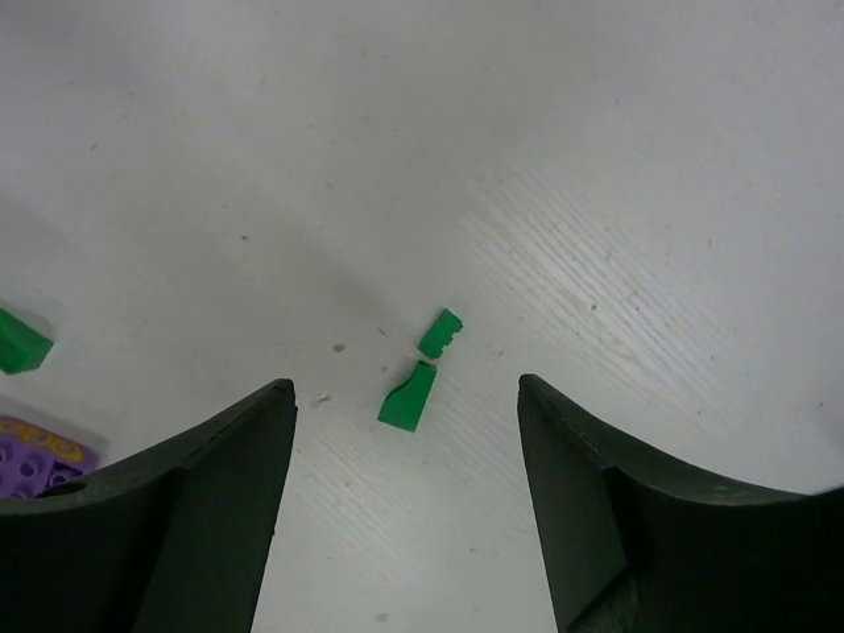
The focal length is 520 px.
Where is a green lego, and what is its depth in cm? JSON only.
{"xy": [402, 408], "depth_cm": 24.4}
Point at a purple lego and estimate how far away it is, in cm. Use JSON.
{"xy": [40, 460], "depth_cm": 24.5}
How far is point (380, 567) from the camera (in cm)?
26.8
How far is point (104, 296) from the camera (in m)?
0.256
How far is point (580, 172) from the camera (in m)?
0.247
